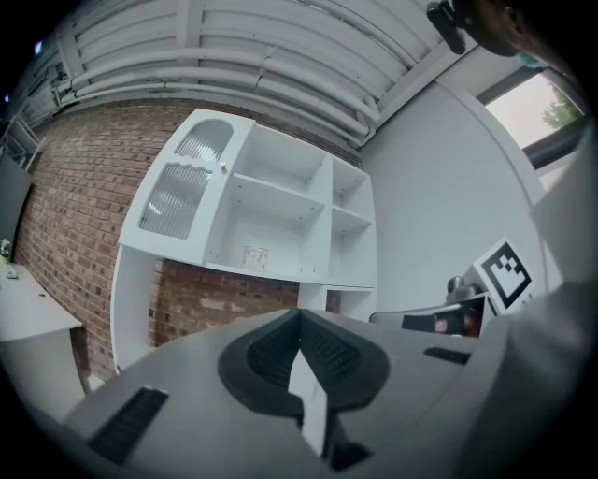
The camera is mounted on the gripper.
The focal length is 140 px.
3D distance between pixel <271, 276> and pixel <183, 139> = 24in
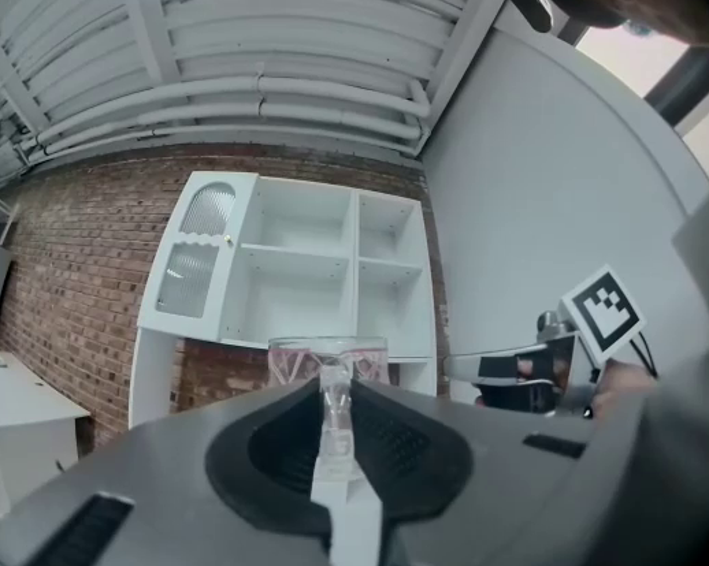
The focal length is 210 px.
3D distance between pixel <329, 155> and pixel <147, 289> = 52in
